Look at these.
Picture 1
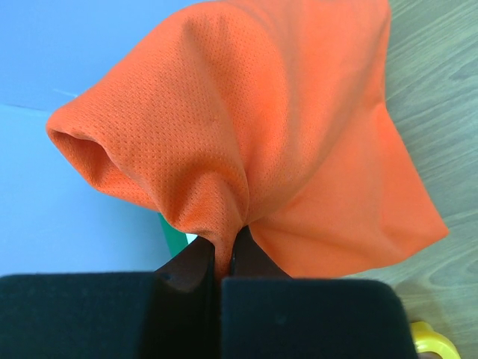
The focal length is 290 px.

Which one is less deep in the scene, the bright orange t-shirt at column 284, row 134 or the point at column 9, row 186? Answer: bright orange t-shirt at column 284, row 134
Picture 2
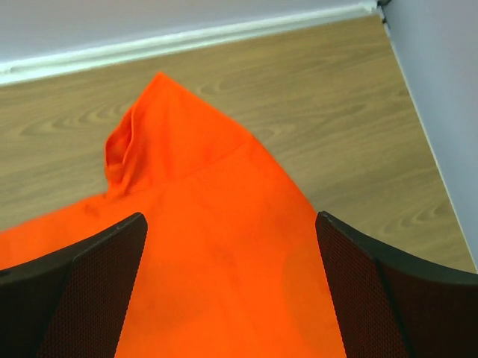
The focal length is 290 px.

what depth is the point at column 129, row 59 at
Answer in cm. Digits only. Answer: 36.2
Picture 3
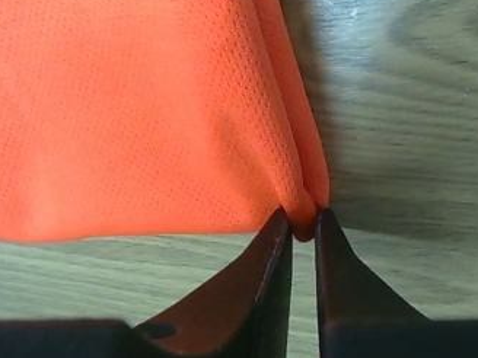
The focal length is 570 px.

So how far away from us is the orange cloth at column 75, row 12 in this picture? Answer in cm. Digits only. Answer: 13.9
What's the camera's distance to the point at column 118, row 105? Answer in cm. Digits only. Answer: 15.0
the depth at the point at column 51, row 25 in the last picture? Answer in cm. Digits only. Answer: 14.5
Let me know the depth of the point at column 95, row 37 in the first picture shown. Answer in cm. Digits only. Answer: 28.3
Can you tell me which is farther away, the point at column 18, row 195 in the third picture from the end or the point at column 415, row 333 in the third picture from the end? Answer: point at column 18, row 195 in the third picture from the end
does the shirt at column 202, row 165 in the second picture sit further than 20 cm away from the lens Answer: Yep
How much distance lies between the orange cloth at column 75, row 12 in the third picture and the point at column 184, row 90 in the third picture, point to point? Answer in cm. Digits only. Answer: 3.2
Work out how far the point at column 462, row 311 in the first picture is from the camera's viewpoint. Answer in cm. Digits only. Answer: 27.6
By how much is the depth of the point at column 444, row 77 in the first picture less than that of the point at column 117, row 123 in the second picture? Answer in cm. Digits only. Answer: 7.4
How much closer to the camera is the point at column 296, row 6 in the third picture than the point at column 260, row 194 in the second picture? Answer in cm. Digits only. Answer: 23.2
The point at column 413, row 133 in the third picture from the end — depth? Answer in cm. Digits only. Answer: 28.7
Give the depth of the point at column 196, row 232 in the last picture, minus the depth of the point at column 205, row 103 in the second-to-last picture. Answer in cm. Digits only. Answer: -19.9
